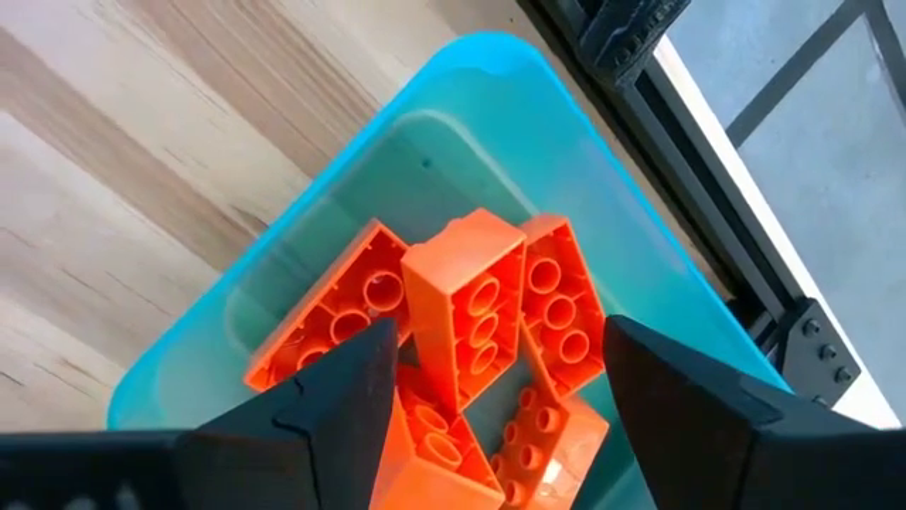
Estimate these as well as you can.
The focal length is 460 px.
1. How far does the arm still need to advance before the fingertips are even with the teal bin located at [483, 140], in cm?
I'd say 8.2 cm.
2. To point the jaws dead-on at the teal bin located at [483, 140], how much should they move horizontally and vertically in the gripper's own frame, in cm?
The gripper should go 0.3 cm to the left and 3.5 cm up.
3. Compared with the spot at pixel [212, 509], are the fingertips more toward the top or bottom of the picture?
The fingertips are nearer the top of the picture than the spot at pixel [212, 509].
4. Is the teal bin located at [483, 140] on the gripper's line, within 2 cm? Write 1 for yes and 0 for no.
0
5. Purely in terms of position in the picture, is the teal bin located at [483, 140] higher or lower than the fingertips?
In the picture, the teal bin located at [483, 140] appears higher than the fingertips.
